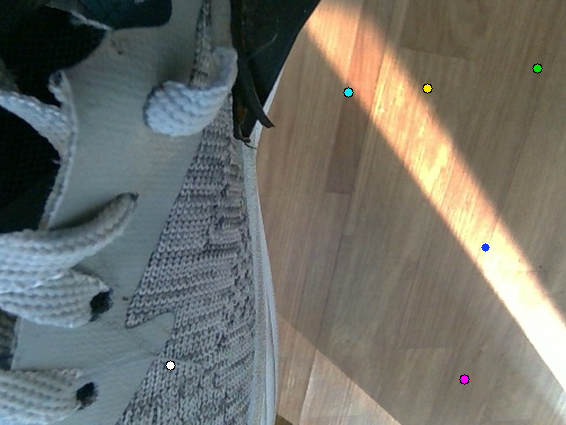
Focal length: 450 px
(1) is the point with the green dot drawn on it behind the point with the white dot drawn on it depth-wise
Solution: yes
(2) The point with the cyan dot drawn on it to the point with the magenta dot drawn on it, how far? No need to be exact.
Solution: about 20 in
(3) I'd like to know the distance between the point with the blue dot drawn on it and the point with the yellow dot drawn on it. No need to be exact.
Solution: about 10 in
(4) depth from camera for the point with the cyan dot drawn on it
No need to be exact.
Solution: about 22 in
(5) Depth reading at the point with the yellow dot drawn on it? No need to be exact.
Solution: about 23 in
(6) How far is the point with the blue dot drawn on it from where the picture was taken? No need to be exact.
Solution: about 27 in
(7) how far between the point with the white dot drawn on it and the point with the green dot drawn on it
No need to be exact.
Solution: about 27 in
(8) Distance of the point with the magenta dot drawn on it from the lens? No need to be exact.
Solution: about 30 in
